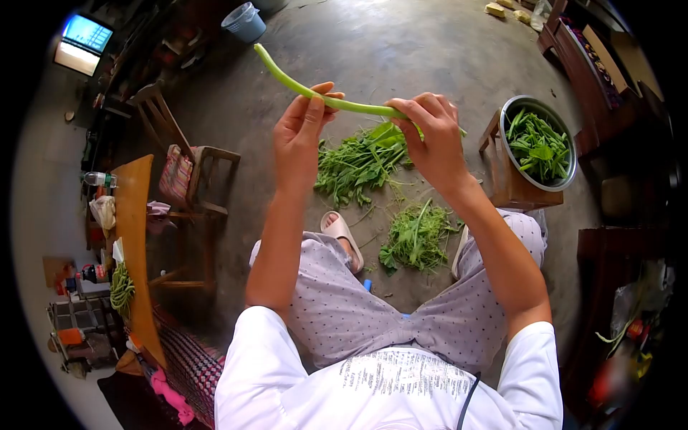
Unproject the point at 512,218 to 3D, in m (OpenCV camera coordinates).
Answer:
(0.280, 0.005, 0.296)

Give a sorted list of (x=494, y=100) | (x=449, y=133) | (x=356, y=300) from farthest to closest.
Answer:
1. (x=494, y=100)
2. (x=356, y=300)
3. (x=449, y=133)

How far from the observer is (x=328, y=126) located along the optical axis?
0.891m

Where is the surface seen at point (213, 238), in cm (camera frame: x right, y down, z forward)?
(-73.3, 12.4, 104.7)

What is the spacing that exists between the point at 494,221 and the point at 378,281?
642mm

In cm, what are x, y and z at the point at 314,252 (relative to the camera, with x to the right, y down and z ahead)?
(-7.1, 8.0, 47.2)

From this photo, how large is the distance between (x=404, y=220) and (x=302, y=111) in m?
0.634

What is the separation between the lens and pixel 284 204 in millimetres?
264

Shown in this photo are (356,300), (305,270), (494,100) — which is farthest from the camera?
(494,100)

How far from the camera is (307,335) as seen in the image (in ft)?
1.329

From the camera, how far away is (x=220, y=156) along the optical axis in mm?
913

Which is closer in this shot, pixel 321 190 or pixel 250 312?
pixel 250 312

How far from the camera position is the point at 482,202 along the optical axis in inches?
9.33

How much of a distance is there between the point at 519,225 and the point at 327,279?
38.8 cm

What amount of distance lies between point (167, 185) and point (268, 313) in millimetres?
1044

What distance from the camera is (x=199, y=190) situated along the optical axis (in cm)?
83.6

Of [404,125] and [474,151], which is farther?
[474,151]

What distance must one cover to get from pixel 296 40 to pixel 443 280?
1.482m

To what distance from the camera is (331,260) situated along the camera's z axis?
51.1 centimetres

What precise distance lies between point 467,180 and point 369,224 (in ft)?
2.001

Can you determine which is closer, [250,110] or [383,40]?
[383,40]

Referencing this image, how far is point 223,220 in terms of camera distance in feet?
3.427

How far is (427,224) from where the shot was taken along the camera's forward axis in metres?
0.734
